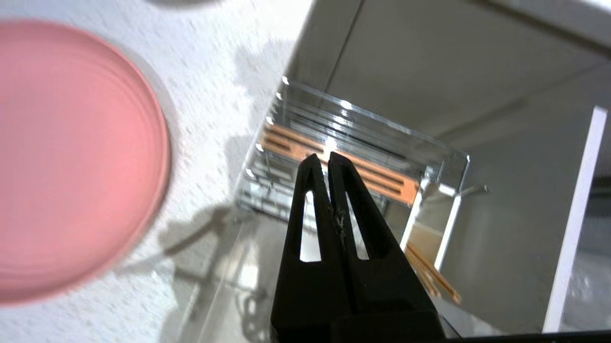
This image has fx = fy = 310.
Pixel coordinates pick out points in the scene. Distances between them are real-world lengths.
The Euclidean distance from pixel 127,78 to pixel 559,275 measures 18.5 inches.
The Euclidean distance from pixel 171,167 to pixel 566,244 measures 16.7 inches.
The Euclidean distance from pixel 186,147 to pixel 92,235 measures 3.7 inches.
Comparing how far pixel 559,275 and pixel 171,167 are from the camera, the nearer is pixel 171,167.
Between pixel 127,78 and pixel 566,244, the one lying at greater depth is pixel 566,244.
